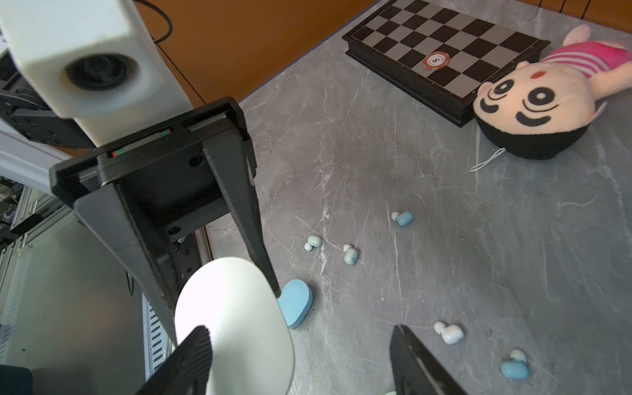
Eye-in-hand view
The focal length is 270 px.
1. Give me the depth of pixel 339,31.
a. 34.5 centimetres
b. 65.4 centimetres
b
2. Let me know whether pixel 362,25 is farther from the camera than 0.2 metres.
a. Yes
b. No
a
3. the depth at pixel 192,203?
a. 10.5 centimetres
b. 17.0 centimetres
b
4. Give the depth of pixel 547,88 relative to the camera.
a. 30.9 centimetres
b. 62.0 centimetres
a
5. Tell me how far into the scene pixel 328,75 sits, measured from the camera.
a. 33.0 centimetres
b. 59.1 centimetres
b
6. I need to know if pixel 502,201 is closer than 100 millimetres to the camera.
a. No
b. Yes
a
